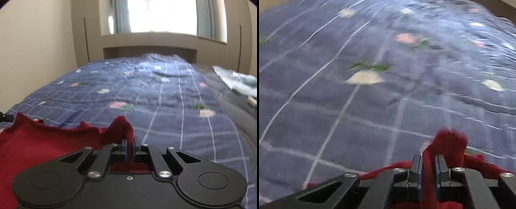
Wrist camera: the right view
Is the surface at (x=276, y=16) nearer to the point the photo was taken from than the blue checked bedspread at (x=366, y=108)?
No.

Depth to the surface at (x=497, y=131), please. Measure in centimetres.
~31.8 cm.

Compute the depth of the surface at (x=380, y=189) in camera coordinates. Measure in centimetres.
~8.4 cm.

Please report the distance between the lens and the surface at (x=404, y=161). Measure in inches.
~8.9 in.

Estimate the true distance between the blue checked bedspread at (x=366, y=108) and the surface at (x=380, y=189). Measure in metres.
~0.192 m.

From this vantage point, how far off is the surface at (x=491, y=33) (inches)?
~30.5 in.

